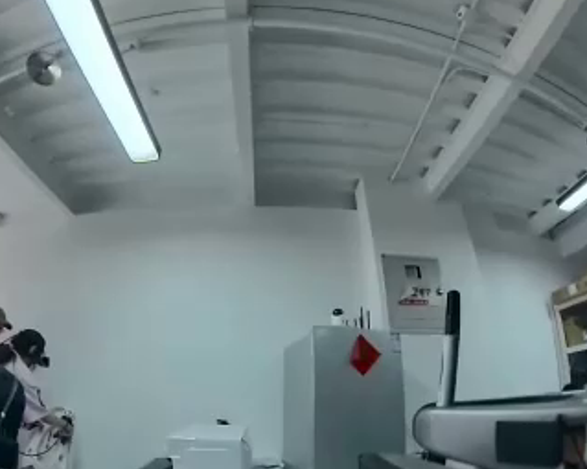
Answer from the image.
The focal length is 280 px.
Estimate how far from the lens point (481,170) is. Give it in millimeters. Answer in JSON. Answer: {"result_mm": 2179}
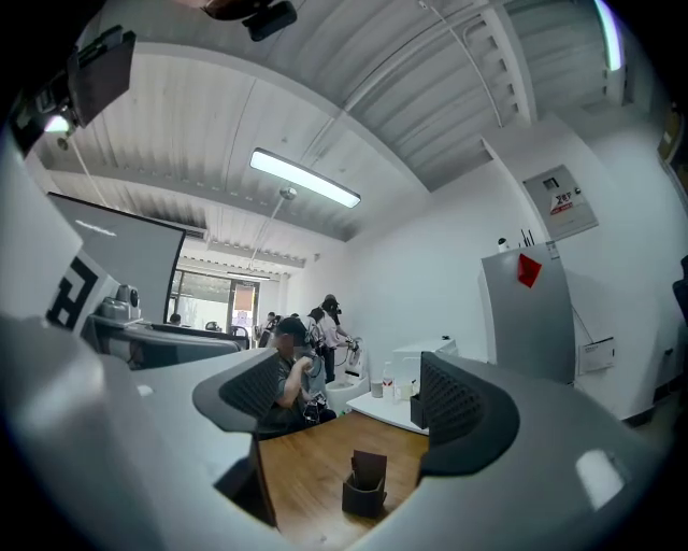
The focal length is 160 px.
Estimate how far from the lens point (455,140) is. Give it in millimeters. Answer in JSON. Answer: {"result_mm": 1186}
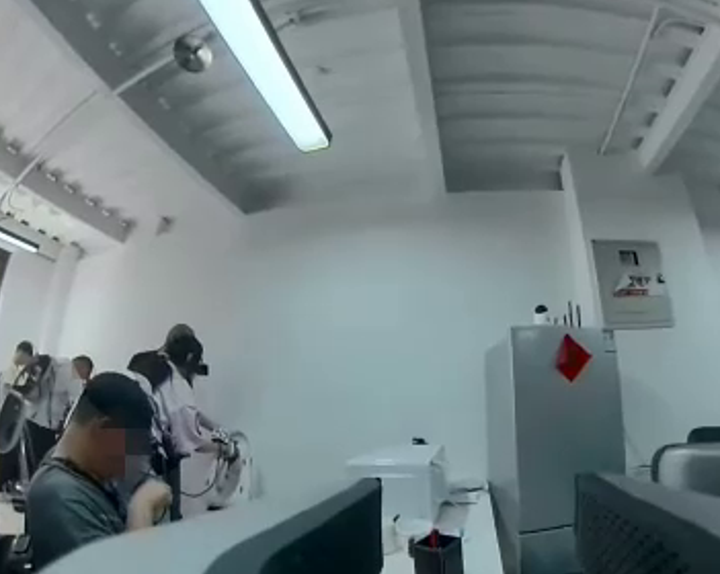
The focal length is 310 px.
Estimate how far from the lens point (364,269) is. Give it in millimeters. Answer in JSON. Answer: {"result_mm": 2057}
